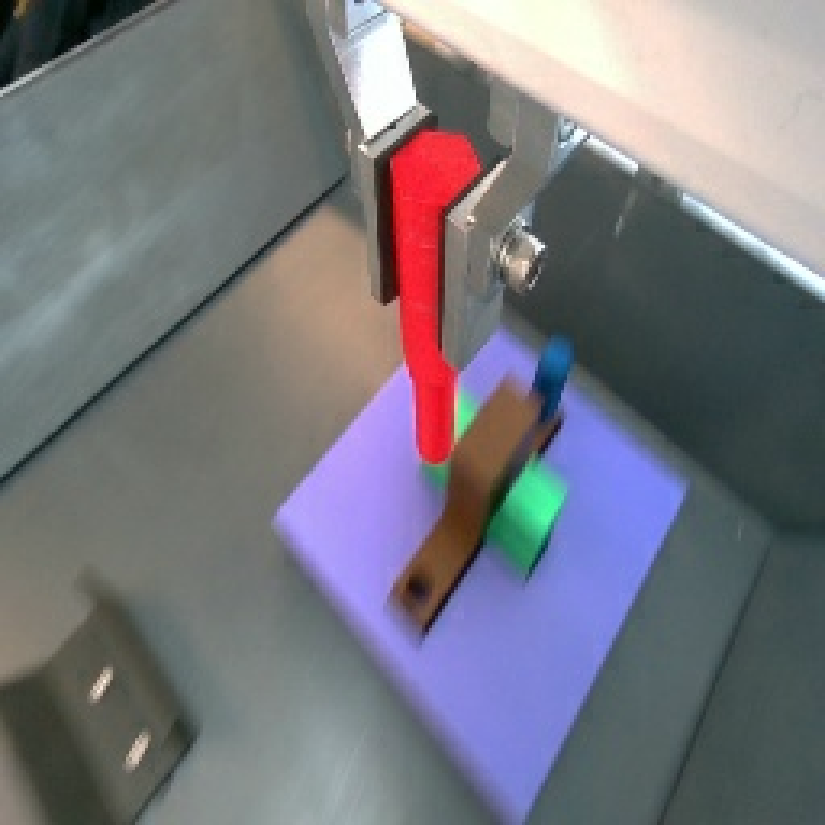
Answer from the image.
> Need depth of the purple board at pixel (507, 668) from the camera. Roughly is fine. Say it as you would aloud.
Thirty-four centimetres
